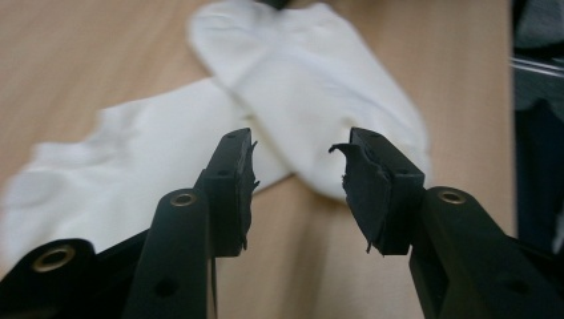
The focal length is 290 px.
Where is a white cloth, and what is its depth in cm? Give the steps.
Location: (299, 85)
Opposite edges: (35, 153), (390, 77)
Size in pixels = √((390 − 35)² + (153 − 77)²) = 363 px
Real size ≈ 21.2 cm
Depth = focal length × real size / size in pixels = 290 × 21.2 / 363 = 16.9 cm
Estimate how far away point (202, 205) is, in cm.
6.9
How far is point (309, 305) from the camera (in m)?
0.122
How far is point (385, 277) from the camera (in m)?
0.125
